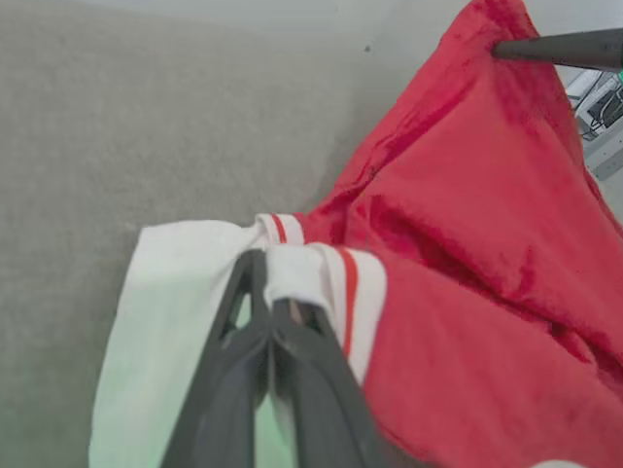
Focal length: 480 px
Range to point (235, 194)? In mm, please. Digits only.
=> 238
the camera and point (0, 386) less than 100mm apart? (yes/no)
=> no
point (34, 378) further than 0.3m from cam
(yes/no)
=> no
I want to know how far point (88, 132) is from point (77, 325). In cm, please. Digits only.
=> 10.1
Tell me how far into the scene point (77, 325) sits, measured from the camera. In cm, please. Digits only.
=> 15.9
